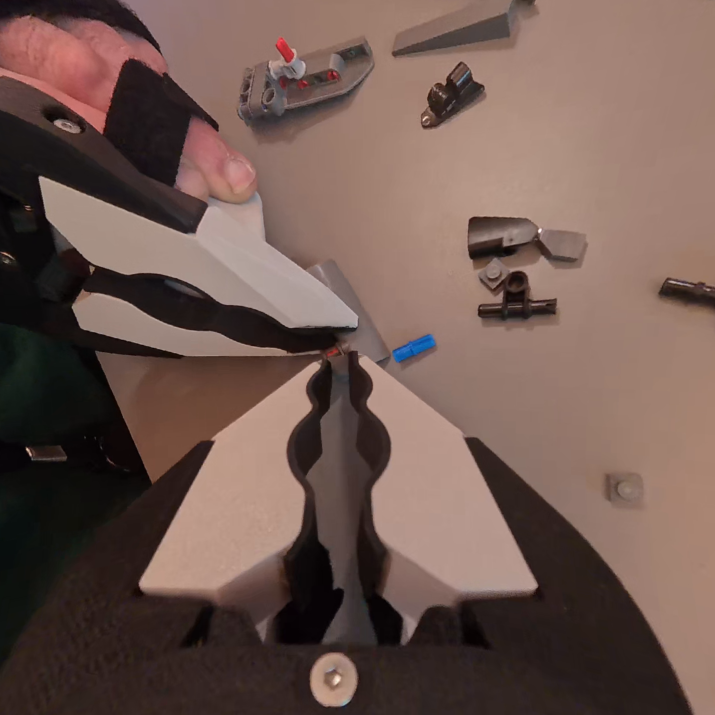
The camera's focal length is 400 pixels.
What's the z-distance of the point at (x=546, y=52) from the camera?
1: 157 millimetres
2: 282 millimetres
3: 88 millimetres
1

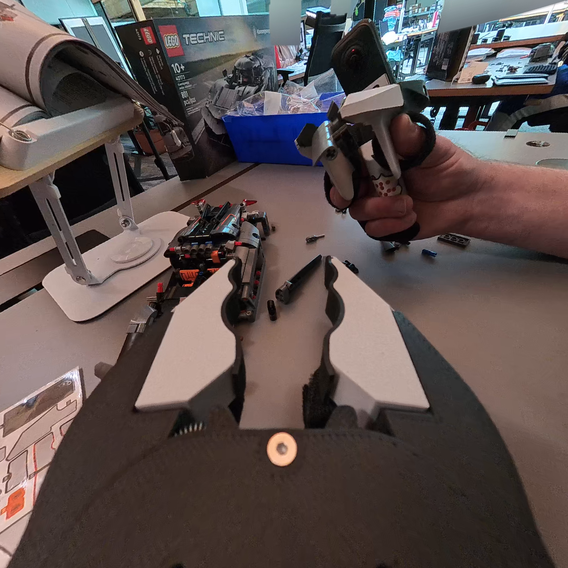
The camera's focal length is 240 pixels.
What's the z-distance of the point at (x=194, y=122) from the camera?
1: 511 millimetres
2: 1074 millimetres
1

